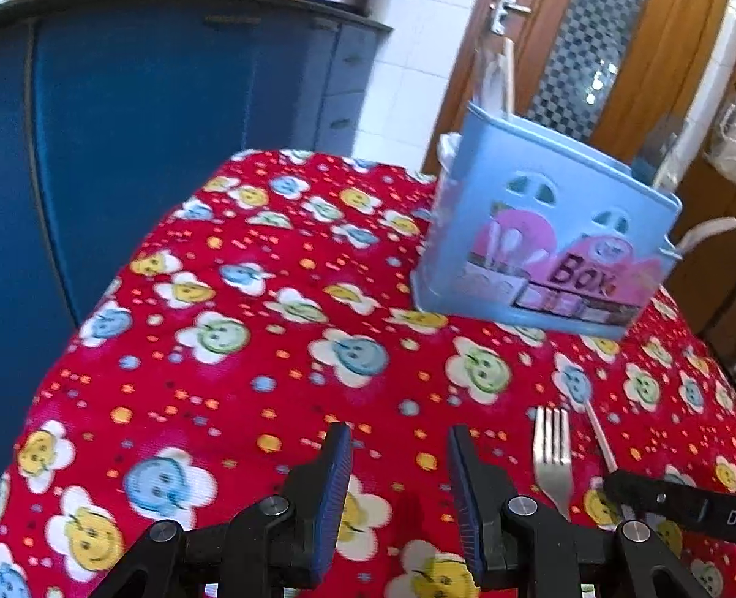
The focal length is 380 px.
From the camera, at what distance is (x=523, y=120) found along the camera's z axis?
0.724ft

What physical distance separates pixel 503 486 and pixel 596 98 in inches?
57.66

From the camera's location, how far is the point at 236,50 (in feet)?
1.805

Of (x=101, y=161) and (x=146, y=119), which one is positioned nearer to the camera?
(x=101, y=161)

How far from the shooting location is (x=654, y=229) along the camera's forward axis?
19.7 cm

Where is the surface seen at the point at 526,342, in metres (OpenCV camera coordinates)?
(0.102, 0.027, 0.228)

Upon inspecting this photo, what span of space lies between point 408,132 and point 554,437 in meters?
1.394

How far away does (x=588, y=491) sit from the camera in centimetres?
16.1

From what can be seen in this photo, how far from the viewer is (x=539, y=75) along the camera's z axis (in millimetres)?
1068

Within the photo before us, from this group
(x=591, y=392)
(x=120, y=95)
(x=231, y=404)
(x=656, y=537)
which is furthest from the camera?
(x=120, y=95)

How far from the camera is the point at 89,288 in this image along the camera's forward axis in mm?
459

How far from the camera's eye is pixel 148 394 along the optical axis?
0.159 m

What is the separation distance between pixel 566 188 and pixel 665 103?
1392 mm

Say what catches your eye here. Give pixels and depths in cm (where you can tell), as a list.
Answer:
- light blue utensil box (545, 247): 21.2 cm
- blue cabinet (123, 119): 40.0 cm
- wooden door (594, 21)
- fork (553, 456): 17.5 cm

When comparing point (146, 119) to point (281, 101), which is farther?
point (281, 101)

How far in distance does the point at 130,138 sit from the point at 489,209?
1.656ft

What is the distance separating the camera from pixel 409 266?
1.002 ft

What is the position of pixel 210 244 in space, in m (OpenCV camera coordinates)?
(-0.119, -0.043, 0.268)
